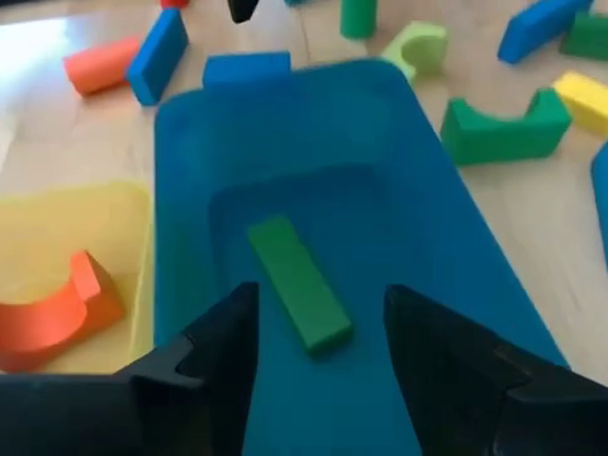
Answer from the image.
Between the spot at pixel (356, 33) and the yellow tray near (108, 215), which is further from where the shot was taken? The spot at pixel (356, 33)
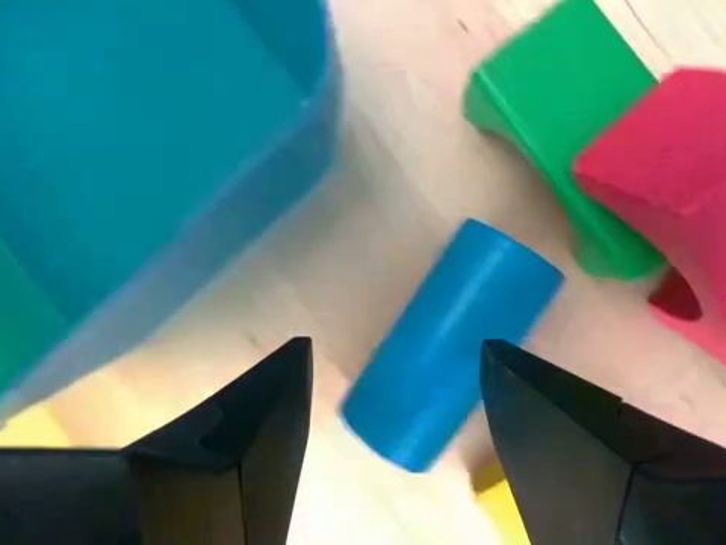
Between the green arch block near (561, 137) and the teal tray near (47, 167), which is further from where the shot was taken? The teal tray
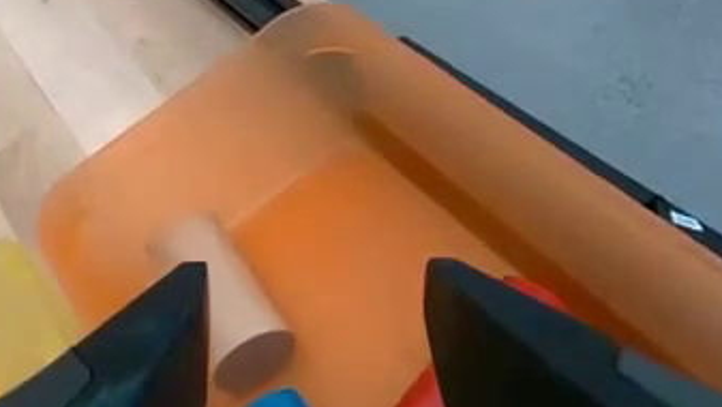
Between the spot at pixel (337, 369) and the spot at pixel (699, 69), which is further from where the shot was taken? The spot at pixel (699, 69)
